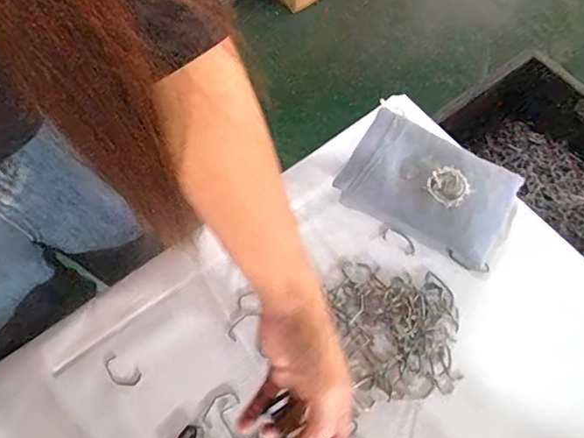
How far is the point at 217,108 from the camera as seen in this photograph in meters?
0.290

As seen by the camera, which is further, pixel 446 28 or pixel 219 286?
pixel 446 28

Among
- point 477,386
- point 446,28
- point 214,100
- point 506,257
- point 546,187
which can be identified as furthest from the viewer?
point 446,28

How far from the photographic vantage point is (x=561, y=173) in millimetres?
640

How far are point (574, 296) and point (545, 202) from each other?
0.163 meters

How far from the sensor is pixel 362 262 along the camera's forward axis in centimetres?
49.2

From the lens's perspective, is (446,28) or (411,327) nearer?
(411,327)

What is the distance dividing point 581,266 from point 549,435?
0.168 metres

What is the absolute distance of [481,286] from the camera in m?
0.488

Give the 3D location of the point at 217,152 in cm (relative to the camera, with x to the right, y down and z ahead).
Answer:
(-4.4, -3.9, 29.7)

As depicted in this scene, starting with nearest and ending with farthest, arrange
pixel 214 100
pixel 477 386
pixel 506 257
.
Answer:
pixel 214 100 < pixel 477 386 < pixel 506 257

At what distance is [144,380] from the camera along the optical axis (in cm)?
43.6

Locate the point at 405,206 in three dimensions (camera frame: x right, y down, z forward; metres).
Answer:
(0.114, -0.013, 0.505)

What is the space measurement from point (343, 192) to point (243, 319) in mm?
162

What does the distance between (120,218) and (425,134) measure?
1.053 ft

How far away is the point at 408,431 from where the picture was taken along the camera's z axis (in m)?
0.431

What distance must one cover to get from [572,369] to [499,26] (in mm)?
1132

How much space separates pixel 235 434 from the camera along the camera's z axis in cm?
42.3

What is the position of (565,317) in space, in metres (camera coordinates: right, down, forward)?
(0.259, 0.094, 0.481)

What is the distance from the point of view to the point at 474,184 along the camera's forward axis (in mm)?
494

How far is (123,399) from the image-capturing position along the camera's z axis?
0.431m

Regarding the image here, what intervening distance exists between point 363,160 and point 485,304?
182 millimetres

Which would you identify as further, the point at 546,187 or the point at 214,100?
the point at 546,187
